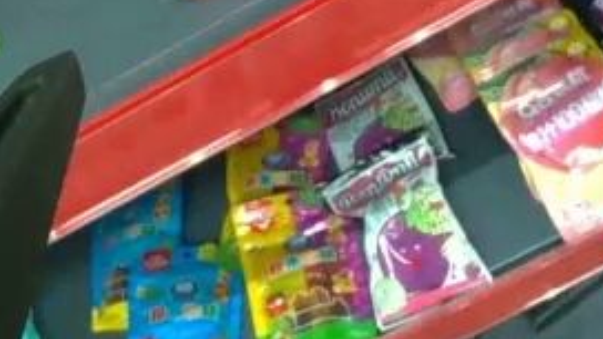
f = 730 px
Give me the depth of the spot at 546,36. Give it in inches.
Approximately 26.3 in.
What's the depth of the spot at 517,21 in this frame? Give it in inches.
Looks like 27.5 in.
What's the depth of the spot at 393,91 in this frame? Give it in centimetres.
It's about 72.8 cm away.
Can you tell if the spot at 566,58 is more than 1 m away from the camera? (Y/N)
N.
